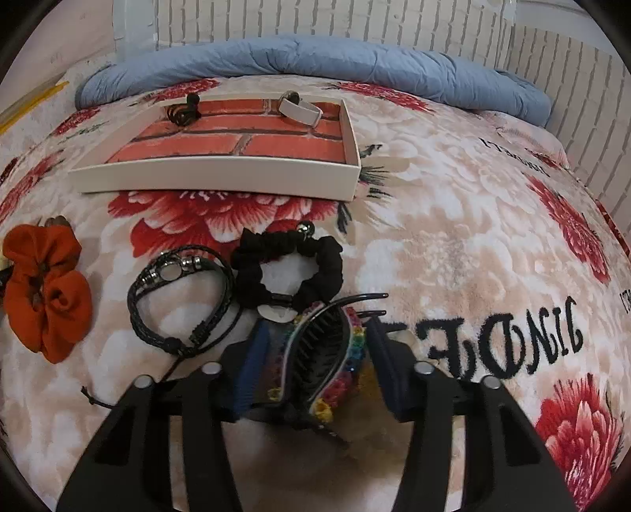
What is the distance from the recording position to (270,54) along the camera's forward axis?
0.540 metres

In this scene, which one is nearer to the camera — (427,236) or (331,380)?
(331,380)

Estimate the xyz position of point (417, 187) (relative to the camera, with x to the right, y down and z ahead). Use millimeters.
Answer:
(105, -73, 229)

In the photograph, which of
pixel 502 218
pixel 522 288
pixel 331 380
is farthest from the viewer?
pixel 502 218

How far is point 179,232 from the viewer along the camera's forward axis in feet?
0.532

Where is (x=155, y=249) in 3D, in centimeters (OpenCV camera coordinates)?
(-11.6, -0.6, 14.9)

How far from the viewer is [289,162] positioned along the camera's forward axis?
0.563 feet

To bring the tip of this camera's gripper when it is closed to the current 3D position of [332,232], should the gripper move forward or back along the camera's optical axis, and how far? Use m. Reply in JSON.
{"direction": "forward", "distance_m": 0.051}

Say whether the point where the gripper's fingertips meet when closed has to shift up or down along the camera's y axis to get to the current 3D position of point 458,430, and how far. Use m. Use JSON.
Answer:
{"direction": "down", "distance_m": 0.055}

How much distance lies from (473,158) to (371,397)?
37.9 cm

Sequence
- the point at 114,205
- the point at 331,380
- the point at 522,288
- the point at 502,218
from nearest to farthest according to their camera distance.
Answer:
the point at 331,380 → the point at 522,288 → the point at 114,205 → the point at 502,218

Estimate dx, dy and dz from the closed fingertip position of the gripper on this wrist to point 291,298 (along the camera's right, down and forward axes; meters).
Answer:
(-0.015, -0.014, 0.003)

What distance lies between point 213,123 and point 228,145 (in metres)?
0.095

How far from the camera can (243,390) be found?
0.221 feet

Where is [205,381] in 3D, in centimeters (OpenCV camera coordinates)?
(-3.5, 3.9, 6.5)

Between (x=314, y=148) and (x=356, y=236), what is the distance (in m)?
0.136

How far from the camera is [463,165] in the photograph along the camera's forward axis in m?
0.279

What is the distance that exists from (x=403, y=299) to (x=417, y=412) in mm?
95

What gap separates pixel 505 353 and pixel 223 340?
0.177 metres

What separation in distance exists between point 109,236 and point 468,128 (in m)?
0.693

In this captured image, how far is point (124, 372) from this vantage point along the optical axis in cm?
9.1

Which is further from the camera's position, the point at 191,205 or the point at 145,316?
the point at 191,205

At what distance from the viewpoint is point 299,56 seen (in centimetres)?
54.8

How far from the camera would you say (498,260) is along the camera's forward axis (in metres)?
0.169

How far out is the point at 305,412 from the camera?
76 millimetres

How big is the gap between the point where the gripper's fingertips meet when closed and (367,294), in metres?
0.034

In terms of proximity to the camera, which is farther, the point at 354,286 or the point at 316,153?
the point at 316,153
